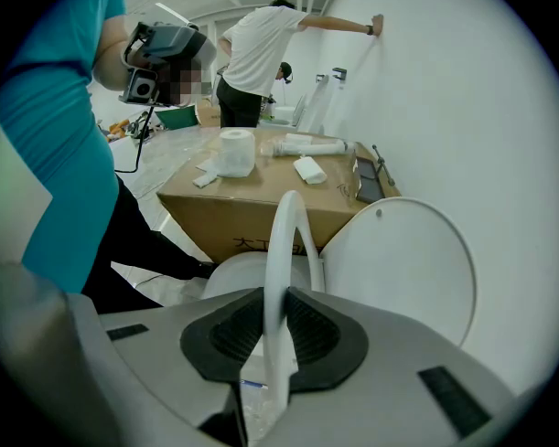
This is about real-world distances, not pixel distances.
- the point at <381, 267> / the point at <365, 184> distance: 303 millimeters
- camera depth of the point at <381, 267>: 216 millimeters
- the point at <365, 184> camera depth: 408 millimeters
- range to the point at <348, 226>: 355 millimeters
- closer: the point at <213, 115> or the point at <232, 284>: the point at <232, 284>
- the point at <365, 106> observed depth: 600 millimeters
